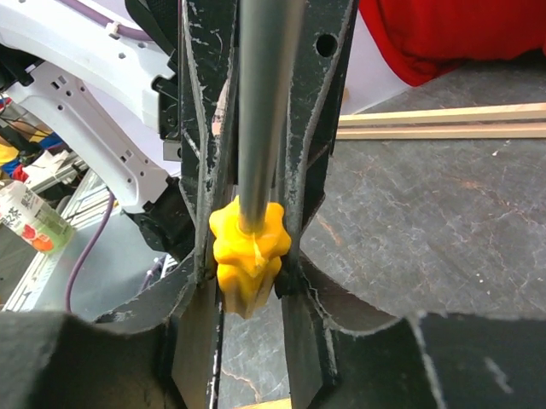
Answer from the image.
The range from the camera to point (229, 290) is 9.9cm.
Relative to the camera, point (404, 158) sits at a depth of 53.3cm.
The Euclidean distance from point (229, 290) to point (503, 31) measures 52.2cm.
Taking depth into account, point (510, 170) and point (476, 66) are 25.8cm apart.
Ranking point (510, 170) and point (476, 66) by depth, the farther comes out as point (476, 66).
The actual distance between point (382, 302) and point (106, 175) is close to 34.9cm.
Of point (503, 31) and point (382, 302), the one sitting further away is point (503, 31).
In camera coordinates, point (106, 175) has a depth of 43.7cm.
